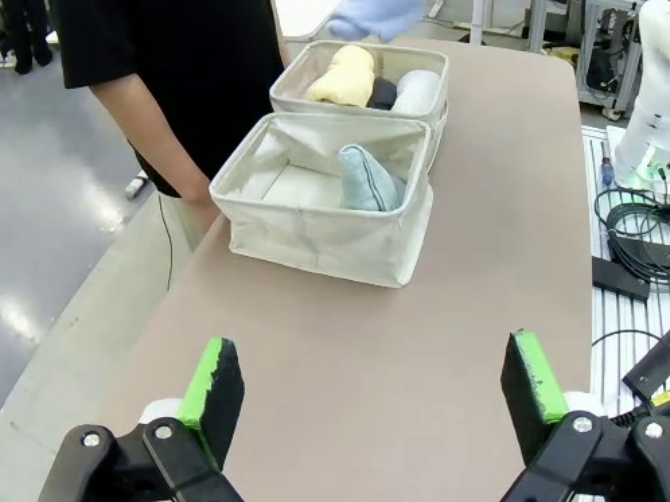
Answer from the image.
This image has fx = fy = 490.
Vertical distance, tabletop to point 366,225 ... 11.8 centimetres.
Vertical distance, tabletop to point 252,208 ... 11.4 centimetres.
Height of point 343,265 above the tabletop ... 2.8 centimetres.
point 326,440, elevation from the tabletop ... 0.0 centimetres.
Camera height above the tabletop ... 54.7 centimetres.
